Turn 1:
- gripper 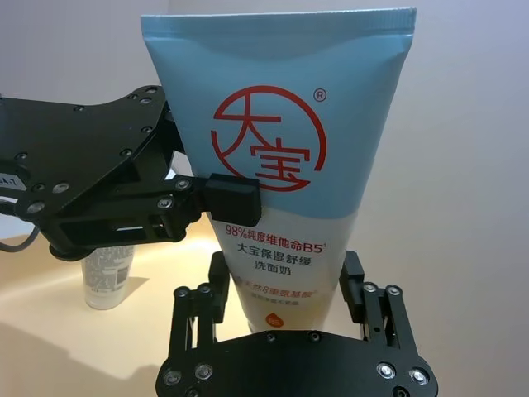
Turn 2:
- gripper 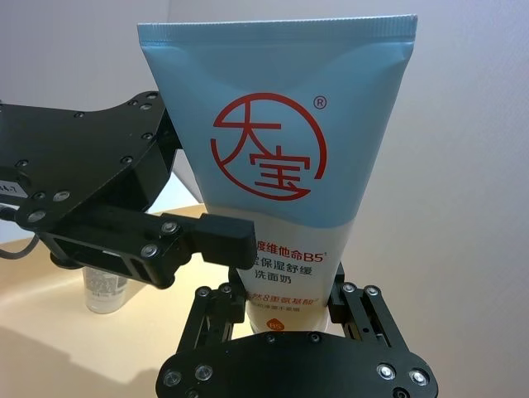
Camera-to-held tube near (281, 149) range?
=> Approximately 0.105 metres.
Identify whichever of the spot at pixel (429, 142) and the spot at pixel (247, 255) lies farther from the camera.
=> The spot at pixel (429, 142).
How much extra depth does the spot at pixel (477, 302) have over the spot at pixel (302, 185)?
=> Approximately 0.199 metres.
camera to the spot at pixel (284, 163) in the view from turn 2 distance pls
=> Approximately 0.108 metres.
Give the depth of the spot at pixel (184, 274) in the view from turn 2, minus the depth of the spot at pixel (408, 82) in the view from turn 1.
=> 0.176 metres.
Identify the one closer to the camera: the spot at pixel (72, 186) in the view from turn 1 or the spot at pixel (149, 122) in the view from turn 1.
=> The spot at pixel (72, 186) in the view from turn 1.
